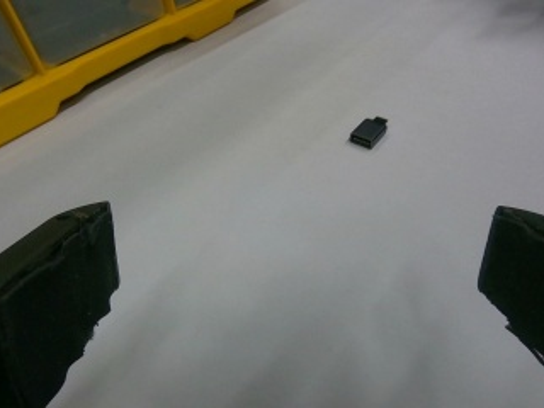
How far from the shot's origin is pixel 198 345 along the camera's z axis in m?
0.14

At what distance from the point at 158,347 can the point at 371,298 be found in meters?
0.09

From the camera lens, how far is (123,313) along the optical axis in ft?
0.49

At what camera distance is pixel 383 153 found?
211mm

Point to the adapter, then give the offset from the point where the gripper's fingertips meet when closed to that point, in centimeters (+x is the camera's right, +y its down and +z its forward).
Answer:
(368,133), offset (4.8, -4.8, 10.1)

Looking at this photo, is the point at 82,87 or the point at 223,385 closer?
the point at 223,385

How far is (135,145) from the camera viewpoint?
0.750 feet

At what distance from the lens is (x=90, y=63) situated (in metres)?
0.27

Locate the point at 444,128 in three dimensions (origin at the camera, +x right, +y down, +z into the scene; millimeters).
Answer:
(104, -46, 225)

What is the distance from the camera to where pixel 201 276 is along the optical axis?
0.530 ft

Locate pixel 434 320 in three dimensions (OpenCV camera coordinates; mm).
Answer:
(62, 45, 143)

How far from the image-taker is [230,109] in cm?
25.1

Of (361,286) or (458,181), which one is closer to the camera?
(361,286)

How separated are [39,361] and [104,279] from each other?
0.02 m

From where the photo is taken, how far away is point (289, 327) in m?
0.14

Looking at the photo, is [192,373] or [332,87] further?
[332,87]

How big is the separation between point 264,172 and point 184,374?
0.364 ft

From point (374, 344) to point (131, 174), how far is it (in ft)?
0.51
